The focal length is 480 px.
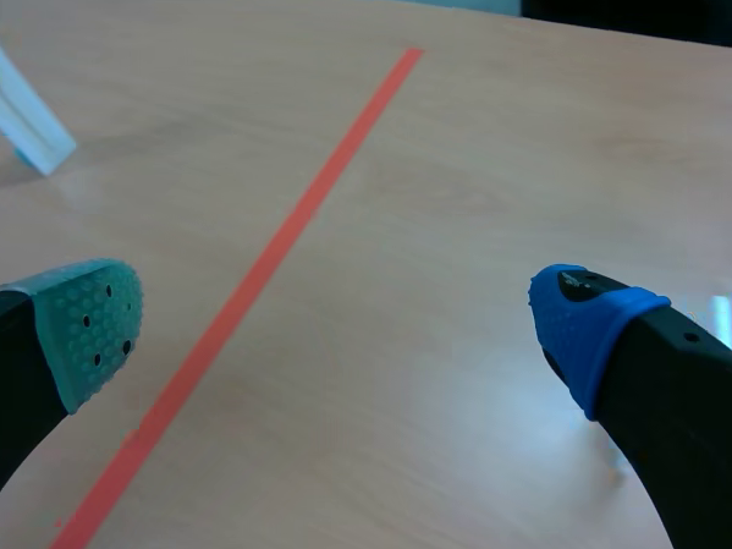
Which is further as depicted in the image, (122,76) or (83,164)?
(122,76)

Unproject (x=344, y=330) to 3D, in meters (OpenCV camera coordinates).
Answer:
(-0.016, 0.042, 0.358)

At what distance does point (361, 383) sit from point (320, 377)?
0.096 feet

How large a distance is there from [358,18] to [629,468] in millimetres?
568

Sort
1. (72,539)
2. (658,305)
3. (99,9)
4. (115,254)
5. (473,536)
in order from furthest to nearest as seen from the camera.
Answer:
(99,9)
(115,254)
(72,539)
(473,536)
(658,305)

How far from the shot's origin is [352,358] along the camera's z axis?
1.130 ft

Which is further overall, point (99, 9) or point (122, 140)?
point (99, 9)

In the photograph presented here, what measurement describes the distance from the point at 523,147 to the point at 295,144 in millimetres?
222

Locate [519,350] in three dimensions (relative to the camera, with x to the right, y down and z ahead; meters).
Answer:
(0.108, 0.053, 0.333)

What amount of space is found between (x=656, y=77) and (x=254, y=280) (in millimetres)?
448

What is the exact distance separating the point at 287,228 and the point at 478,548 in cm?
28.0

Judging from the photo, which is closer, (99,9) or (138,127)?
(138,127)

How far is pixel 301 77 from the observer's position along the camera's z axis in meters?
0.541

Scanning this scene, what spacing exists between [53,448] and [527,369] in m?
0.331

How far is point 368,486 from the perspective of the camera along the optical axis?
0.296 metres

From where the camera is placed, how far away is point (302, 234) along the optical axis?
1.357ft

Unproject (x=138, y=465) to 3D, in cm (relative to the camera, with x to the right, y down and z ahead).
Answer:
(-15.0, 12.6, 32.0)

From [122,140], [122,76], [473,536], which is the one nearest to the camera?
[473,536]

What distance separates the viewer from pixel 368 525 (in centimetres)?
28.5

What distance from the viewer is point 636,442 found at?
0.082 m

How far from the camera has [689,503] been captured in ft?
0.229

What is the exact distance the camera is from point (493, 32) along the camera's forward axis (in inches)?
21.63

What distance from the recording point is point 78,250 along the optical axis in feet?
1.420
